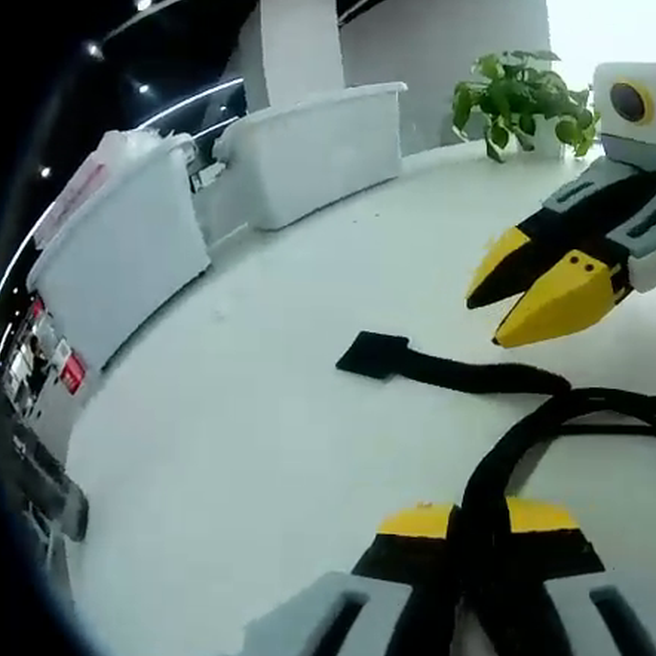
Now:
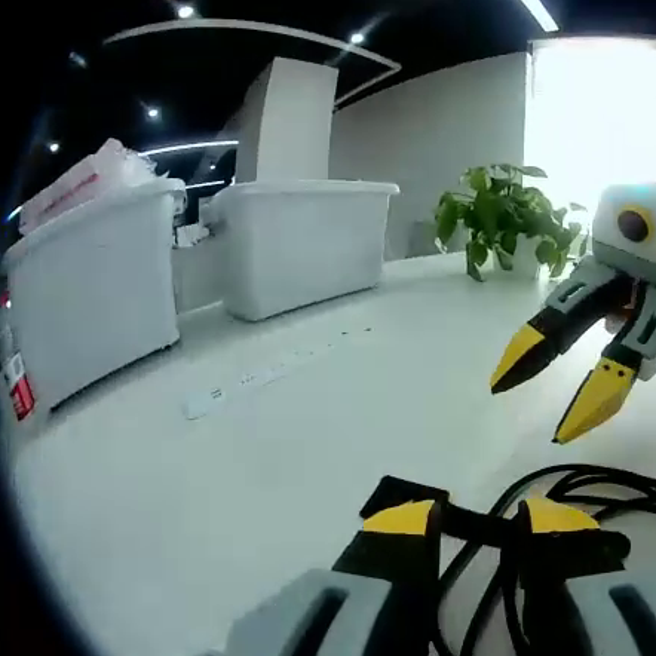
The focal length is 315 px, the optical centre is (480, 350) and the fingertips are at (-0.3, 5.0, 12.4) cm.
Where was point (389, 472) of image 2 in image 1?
[366, 329]
